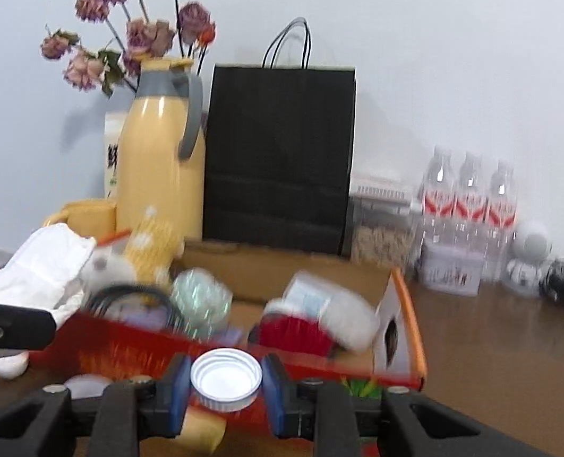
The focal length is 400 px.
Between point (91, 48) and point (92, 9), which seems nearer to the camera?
point (92, 9)

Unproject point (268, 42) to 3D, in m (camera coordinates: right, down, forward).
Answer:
(-0.015, -0.370, 0.721)

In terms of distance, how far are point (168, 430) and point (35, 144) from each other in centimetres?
106.1

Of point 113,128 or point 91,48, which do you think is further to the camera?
point 91,48

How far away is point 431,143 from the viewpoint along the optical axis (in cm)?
69.1

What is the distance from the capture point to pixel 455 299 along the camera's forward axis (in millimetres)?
564

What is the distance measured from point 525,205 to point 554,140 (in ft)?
0.482

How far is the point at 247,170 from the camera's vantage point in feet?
2.197

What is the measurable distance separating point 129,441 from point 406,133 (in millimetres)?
723

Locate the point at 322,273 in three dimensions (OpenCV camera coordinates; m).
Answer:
(0.045, 0.050, 0.440)

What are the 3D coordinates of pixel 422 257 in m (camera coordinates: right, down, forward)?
(0.231, 0.043, 0.618)

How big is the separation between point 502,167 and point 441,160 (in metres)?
0.120

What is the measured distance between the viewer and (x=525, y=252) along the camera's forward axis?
2.050 feet

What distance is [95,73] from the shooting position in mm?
591

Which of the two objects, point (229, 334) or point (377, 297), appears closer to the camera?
point (229, 334)

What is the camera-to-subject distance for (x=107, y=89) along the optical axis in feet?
2.075

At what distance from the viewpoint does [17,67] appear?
2.843 ft

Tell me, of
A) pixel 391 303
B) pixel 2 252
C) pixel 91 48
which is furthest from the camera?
pixel 2 252

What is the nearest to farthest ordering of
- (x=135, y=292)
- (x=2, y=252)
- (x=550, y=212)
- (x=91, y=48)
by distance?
(x=135, y=292) < (x=550, y=212) < (x=91, y=48) < (x=2, y=252)

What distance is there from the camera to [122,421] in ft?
0.226

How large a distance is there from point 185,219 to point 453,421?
0.543 m

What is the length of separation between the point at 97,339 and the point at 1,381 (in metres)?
0.105

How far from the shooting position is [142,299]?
37.1 centimetres
